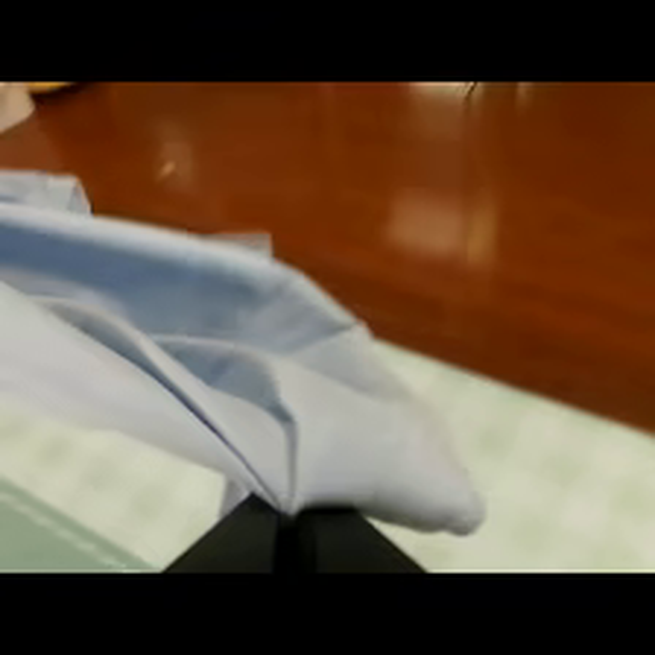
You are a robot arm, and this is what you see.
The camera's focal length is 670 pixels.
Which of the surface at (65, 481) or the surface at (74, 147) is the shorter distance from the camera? the surface at (65, 481)
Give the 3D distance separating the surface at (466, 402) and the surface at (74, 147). approx. 857 millimeters
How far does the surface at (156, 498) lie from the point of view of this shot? approx. 769 millimeters
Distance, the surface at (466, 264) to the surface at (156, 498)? approx. 490 millimeters
